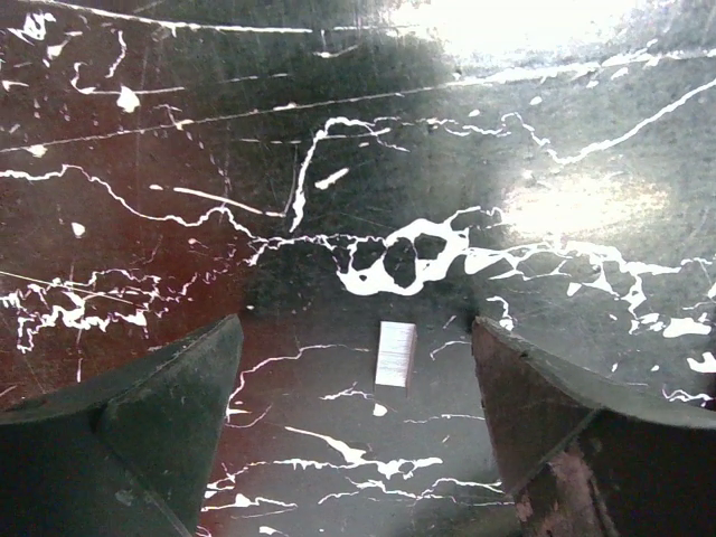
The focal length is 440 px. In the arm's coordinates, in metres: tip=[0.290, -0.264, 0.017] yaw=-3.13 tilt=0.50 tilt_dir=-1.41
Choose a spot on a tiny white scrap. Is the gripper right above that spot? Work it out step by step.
Tiny white scrap: at (396, 347)
Where the gripper would land: (355, 321)
Gap right in the picture ~ 0.015 m
Gap up in the picture ~ -0.010 m
Picture right, in the arm's axes = (cos(yaw), sin(yaw)) = (cos(-3.13), sin(-3.13)) = (-1.000, -0.012)
Picture up, in the arm's axes = (-sin(yaw), cos(yaw)) = (0.012, -1.000)
Move = gap right * picture right + gap up * picture up = 0.015 * (-1.000, -0.012) + (-0.010) * (0.012, -1.000) = (-0.015, 0.010) m
Target = tip + move = (0.290, -0.264) + (-0.015, 0.010) = (0.275, -0.254) m
Distance to move = sqrt((-0.015)**2 + 0.010**2) = 0.018 m
Lined up (within 0.02 m)? 0.018 < 0.02, so yes
